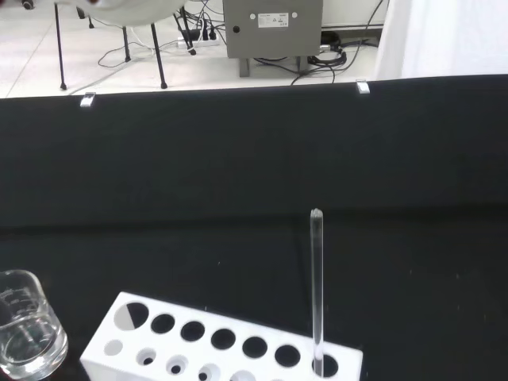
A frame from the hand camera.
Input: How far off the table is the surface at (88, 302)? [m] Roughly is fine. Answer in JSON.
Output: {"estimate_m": 0.00}
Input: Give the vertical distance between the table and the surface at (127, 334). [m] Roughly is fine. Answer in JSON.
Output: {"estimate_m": 0.09}
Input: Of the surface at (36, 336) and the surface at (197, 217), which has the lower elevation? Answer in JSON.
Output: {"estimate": "surface at (197, 217)"}
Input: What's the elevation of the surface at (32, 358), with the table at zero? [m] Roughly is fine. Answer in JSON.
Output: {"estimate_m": 0.04}
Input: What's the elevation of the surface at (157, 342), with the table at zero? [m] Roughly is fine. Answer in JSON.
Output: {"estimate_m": 0.09}
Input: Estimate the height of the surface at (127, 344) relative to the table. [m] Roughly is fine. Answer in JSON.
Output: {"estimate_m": 0.09}
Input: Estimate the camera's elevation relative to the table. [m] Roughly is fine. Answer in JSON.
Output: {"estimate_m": 0.46}
